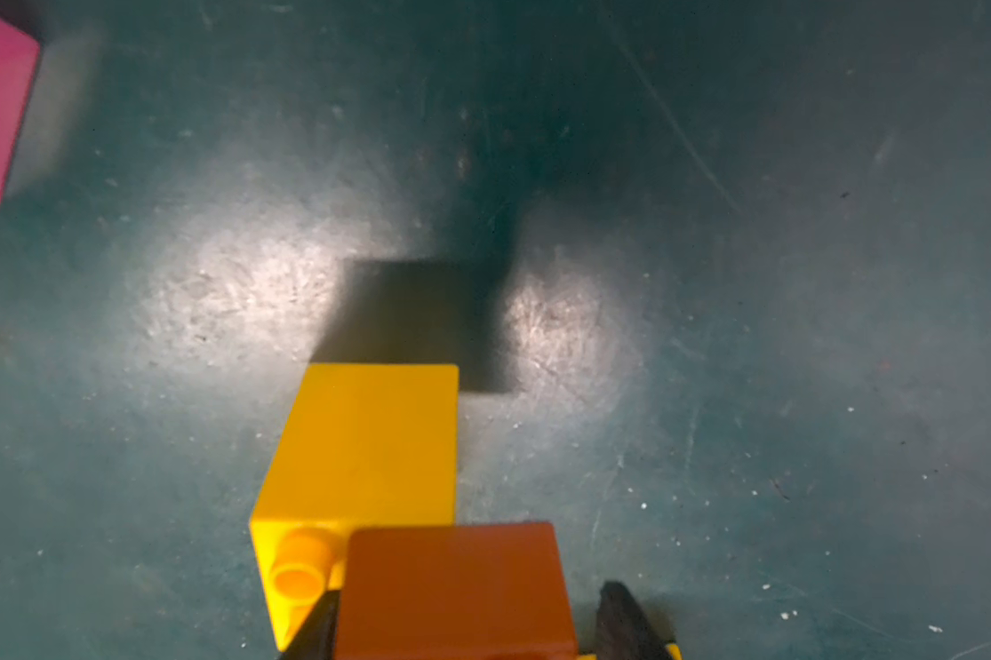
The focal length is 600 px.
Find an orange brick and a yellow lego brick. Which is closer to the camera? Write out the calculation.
Orange brick: at (454, 657), depth ~ 7.5 cm
Yellow lego brick: at (365, 461), depth ~ 10.3 cm
Compare the depths: 7.5 < 10.3
Closer: orange brick
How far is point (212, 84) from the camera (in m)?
0.100
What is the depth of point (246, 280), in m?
0.117
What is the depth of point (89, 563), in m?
0.156
